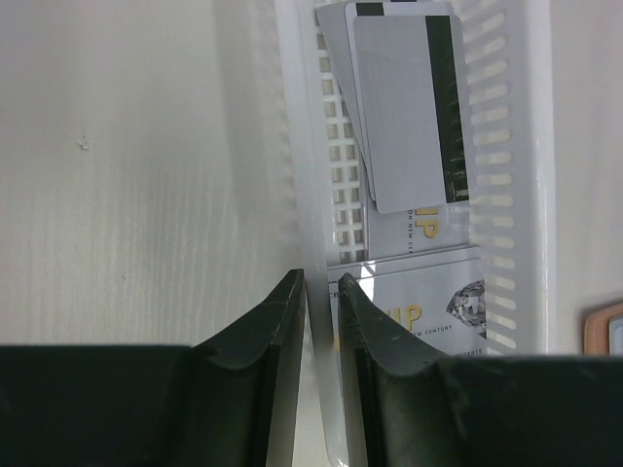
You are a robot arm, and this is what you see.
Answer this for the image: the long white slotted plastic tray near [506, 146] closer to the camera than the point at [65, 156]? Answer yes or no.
no
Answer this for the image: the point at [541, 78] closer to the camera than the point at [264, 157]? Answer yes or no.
no
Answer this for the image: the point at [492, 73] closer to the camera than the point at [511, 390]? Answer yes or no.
no
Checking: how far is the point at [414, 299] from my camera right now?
18 cm
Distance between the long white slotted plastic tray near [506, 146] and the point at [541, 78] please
4 cm
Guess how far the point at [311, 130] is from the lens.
16 cm
